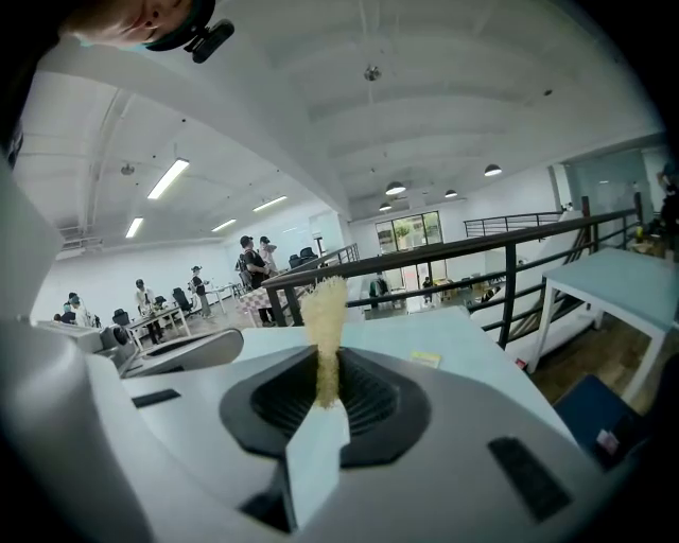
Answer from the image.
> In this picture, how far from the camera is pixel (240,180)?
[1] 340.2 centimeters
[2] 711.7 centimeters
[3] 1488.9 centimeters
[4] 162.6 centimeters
1
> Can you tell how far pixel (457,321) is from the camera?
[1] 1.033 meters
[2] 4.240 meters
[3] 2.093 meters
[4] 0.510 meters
4
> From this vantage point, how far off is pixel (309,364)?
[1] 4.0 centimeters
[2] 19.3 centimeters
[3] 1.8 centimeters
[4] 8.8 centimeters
4
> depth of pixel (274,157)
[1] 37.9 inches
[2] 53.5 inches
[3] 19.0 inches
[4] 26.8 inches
2
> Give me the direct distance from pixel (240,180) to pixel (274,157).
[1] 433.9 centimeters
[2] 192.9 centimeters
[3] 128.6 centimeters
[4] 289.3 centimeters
4
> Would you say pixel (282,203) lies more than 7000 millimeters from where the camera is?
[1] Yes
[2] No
2
